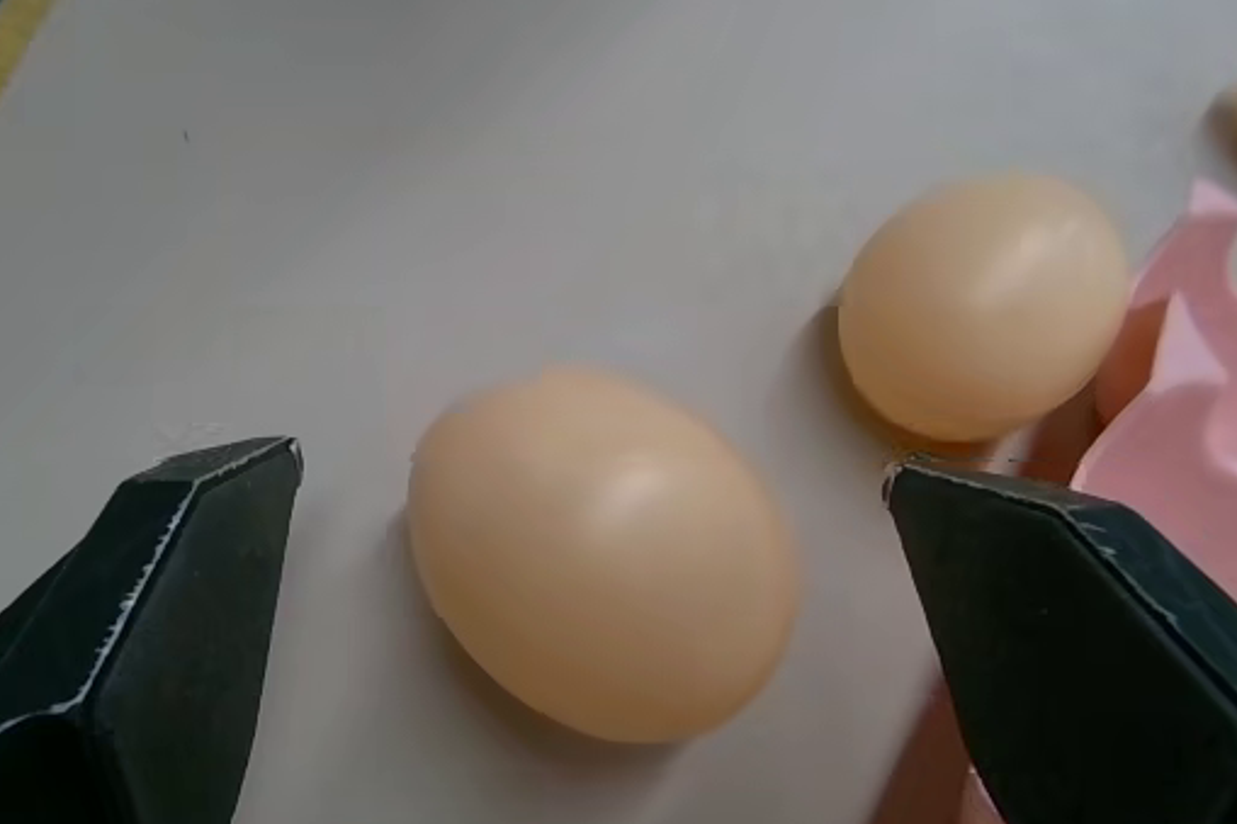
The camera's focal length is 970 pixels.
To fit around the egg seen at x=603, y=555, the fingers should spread 1.8 inches.
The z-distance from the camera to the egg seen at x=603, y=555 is 3.9 inches.
